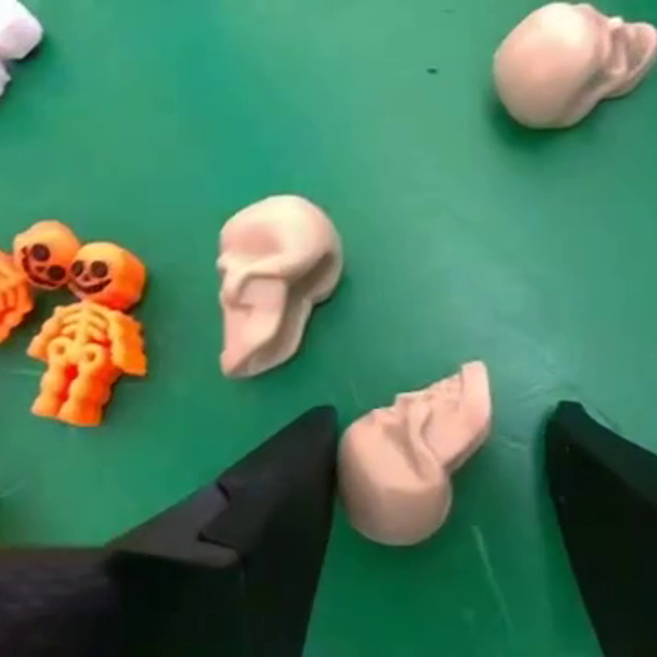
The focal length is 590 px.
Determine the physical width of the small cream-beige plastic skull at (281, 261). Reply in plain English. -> Close to 2.2 centimetres.
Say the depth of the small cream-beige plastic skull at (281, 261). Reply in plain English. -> 10.2 centimetres, roughly.
